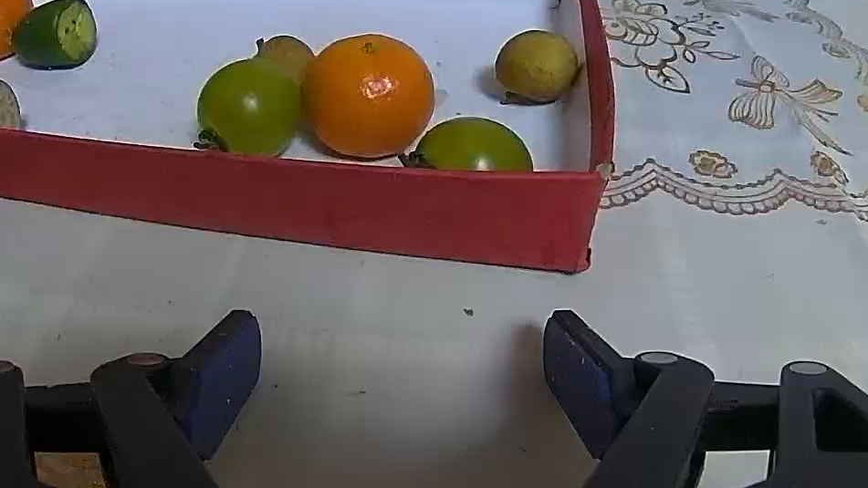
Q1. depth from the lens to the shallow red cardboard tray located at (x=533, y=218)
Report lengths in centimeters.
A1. The depth is 18 cm.

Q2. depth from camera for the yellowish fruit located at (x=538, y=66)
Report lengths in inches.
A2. About 10 in.

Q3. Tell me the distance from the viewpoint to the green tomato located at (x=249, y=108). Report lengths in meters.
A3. Roughly 0.21 m.

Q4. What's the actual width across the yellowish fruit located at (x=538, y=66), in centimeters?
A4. About 3 cm, judging by the image.

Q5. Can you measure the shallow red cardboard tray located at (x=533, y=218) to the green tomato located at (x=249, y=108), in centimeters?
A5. That's roughly 9 cm.

